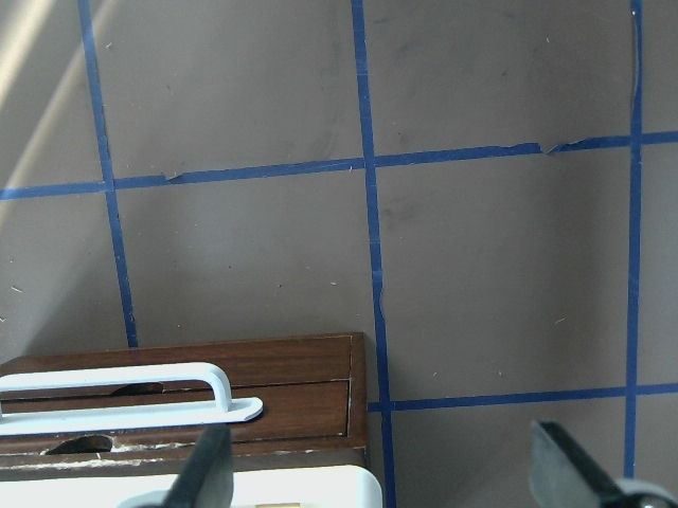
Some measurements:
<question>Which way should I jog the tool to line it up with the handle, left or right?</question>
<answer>left</answer>
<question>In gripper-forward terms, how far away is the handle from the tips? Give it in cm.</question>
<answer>17.6</answer>
